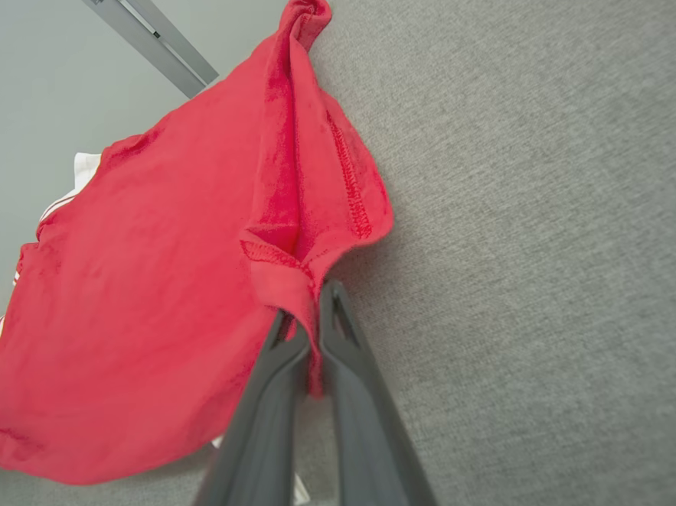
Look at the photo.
> Which is further off, the spot at pixel 117,383 or the spot at pixel 99,11?
spot at pixel 99,11
> Is the spot at pixel 609,159 nearer the camera than the spot at pixel 447,175, or is it the reverse?
spot at pixel 609,159
> Tell me if the spot at pixel 224,319 is beyond 10 cm from the camera. (Y/N)
Y.
> What depth does the camera see the spot at pixel 591,480 at in cm? Digits only.
10.4
